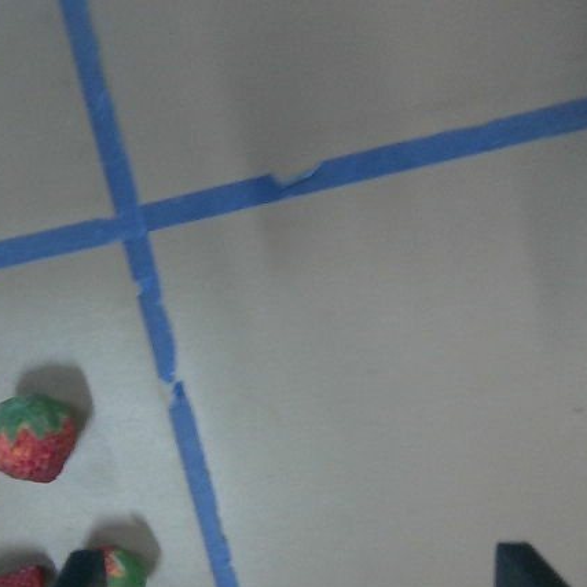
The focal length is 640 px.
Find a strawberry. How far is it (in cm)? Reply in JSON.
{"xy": [33, 426], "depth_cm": 23.0}
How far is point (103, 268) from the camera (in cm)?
23.8
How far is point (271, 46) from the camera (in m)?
0.21
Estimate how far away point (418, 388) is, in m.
0.24
